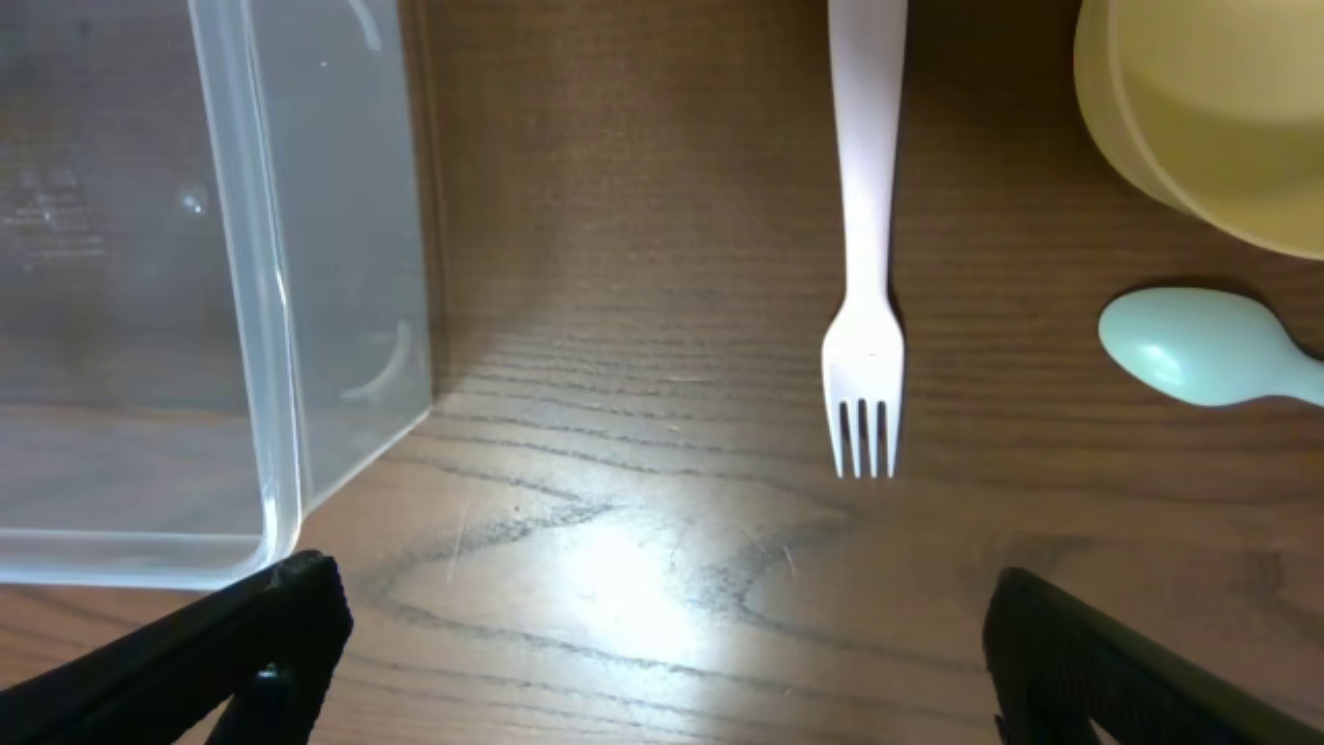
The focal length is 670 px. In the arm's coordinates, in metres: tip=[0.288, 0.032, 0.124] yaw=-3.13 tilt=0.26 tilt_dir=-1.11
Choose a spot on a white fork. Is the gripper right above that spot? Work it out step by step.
White fork: pixel (865, 96)
Spot straight below the gripper: (704, 396)
Gap right in the picture ≈ 0.046 m
Gap up in the picture ≈ 0.094 m
Picture right, in the arm's axes = (cos(yaw), sin(yaw)) = (cos(-3.13), sin(-3.13)) = (-1.000, -0.012)
Picture up, in the arm's axes = (-sin(yaw), cos(yaw)) = (0.012, -1.000)
Move = gap right · picture right + gap up · picture up = 0.046 · (-1.000, -0.012) + 0.094 · (0.012, -1.000) = (-0.045, -0.095) m
Goal = tip + move = (0.288, 0.032) + (-0.045, -0.095) = (0.243, -0.063) m
Length of the move = √((-0.045)² + (-0.095)²) = 0.105 m
Lined up (within 0.02 m)? 0.105 ≥ 0.02, so no
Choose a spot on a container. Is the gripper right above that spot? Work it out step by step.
Container: pixel (218, 379)
Spot straight below the gripper: (704, 396)
Gap right in the picture ≈ -0.185 m
Gap up in the picture ≈ 0.000 m
Picture right, in the arm's axes = (cos(yaw), sin(yaw)) = (cos(-3.13), sin(-3.13)) = (-1.000, -0.012)
Picture up, in the arm's axes = (-sin(yaw), cos(yaw)) = (0.012, -1.000)
Move = gap right · picture right + gap up · picture up = -0.185 · (-1.000, -0.012) + 0.000 · (0.012, -1.000) = (0.185, 0.002) m
Goal = tip + move = (0.288, 0.032) + (0.185, 0.002) = (0.473, 0.034) m
Length of the move = √(0.185² + 0.002²) = 0.185 m
Lined up (within 0.02 m)? 0.185 ≥ 0.02, so no
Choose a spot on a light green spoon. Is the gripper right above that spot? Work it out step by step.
Light green spoon: pixel (1196, 340)
Spot straight below the gripper: (704, 396)
Gap right in the picture ≈ 0.145 m
Gap up in the picture ≈ 0.025 m
Picture right, in the arm's axes = (cos(yaw), sin(yaw)) = (cos(-3.13), sin(-3.13)) = (-1.000, -0.012)
Picture up, in the arm's axes = (-sin(yaw), cos(yaw)) = (0.012, -1.000)
Move = gap right · picture right + gap up · picture up = 0.145 · (-1.000, -0.012) + 0.025 · (0.012, -1.000) = (-0.145, -0.027) m
Goal = tip + move = (0.288, 0.032) + (-0.145, -0.027) = (0.143, 0.005) m
Length of the move = √((-0.145)² + (-0.027)²) = 0.147 m
Lined up (within 0.02 m)? 0.147 ≥ 0.02, so no
